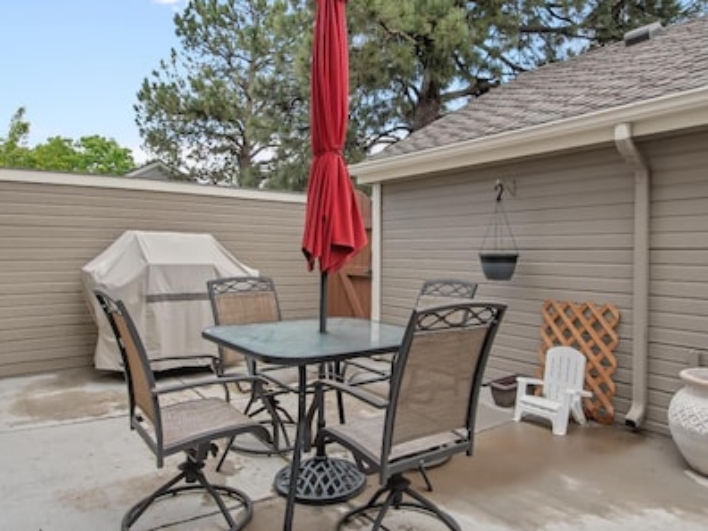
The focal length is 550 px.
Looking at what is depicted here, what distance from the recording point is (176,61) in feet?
44.7

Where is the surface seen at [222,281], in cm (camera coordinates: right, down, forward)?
(-95, 11, 406)

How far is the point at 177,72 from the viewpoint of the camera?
44.6 ft

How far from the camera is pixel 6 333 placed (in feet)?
18.8

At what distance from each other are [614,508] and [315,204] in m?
2.24

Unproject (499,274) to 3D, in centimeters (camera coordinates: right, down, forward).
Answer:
(125, 7, 474)

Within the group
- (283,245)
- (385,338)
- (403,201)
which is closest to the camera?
(385,338)

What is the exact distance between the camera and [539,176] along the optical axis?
4.84 m

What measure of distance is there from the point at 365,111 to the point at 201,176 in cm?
615

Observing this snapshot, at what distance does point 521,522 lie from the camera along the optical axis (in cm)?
266

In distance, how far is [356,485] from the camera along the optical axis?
299 centimetres

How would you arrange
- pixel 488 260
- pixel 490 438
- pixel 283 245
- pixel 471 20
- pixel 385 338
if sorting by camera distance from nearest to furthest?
pixel 385 338 → pixel 490 438 → pixel 488 260 → pixel 283 245 → pixel 471 20

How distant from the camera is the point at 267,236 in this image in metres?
7.50

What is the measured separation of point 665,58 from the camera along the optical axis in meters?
4.77

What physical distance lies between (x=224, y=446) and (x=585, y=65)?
548 centimetres

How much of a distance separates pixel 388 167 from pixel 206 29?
30.6ft

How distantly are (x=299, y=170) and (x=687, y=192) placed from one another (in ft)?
26.7

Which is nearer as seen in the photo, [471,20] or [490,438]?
[490,438]

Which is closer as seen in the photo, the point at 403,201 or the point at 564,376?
the point at 564,376

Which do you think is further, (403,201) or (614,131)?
(403,201)

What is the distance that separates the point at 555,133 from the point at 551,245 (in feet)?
3.16

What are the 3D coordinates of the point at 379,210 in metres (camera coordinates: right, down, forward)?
(0.32, -0.68, 6.71)

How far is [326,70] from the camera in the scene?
3.09 meters
